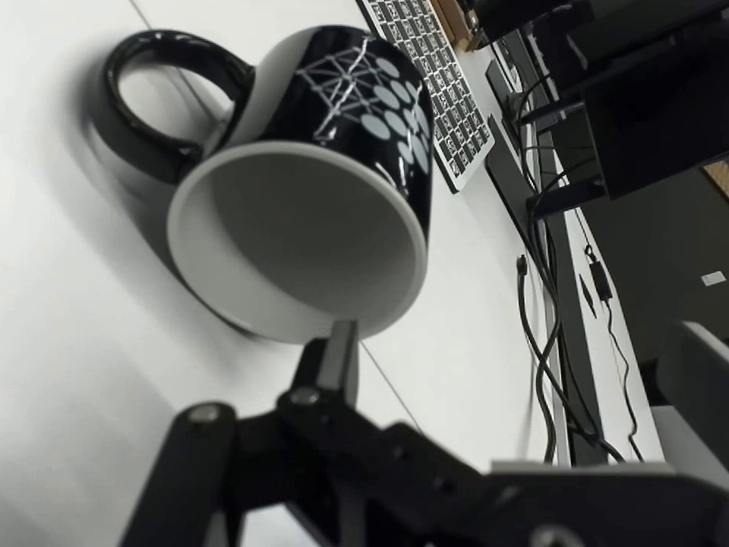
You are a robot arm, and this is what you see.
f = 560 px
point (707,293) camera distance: 4.032m
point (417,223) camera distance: 0.164m
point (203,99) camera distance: 0.250m
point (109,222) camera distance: 0.183m
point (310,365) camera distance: 0.134m
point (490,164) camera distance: 0.757m
